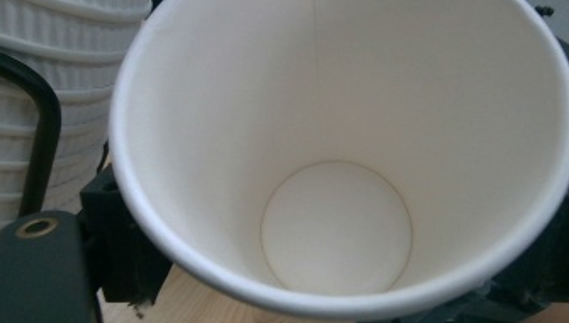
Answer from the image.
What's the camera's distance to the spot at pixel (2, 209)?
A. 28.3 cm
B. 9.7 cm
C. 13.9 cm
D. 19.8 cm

C

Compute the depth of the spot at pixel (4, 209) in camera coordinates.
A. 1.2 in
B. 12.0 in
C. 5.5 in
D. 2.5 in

C

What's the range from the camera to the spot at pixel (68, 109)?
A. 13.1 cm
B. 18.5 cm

A

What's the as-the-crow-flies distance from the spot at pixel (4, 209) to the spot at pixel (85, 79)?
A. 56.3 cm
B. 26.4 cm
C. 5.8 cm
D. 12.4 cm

C

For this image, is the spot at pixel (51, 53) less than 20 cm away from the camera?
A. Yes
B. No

A

